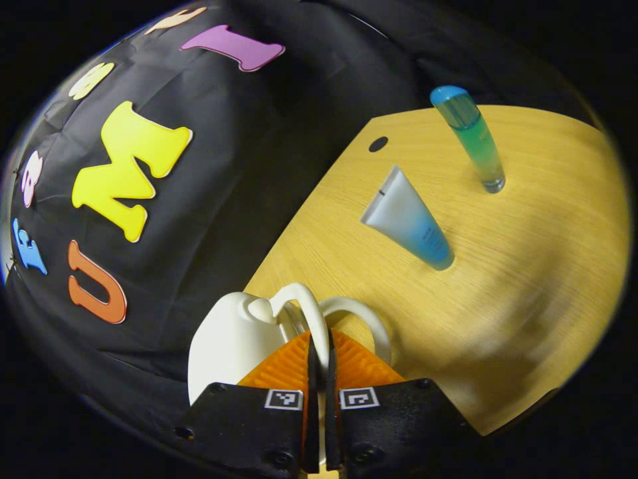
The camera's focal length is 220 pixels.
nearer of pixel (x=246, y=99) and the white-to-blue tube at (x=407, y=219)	The white-to-blue tube at (x=407, y=219).
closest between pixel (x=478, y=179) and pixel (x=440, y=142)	Pixel (x=478, y=179).
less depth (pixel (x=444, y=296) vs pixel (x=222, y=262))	Pixel (x=444, y=296).
